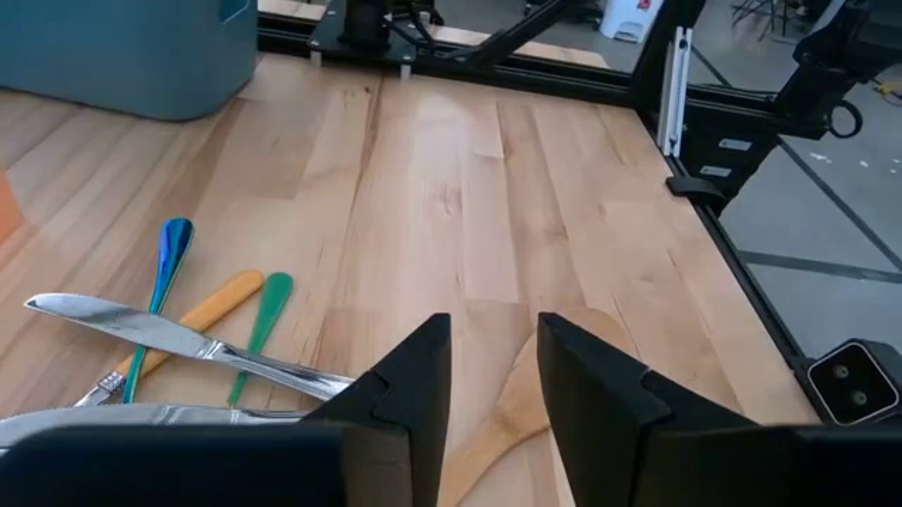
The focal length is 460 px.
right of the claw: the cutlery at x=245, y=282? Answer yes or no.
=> No
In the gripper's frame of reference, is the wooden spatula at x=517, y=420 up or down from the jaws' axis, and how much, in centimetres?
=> Move the gripper 12.5 cm down.
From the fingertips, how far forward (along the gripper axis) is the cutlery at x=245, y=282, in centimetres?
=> 17.6 cm from the fingertips.
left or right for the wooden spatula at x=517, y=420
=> I'd say right.
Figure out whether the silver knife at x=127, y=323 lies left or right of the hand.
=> Left, that's it.
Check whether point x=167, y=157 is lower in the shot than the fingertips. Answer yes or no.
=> No.
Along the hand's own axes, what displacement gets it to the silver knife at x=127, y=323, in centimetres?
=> Move the gripper 19.2 cm left, 6.4 cm down and 12.6 cm forward.
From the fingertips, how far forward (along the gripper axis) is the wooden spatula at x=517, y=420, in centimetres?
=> 12.2 cm forward.
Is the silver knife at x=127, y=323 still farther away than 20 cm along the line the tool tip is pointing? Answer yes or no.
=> No
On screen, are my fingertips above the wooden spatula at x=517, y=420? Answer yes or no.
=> Yes.
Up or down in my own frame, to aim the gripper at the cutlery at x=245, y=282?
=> For pointing at the cutlery at x=245, y=282, the required vertical shift in the gripper frame is down.
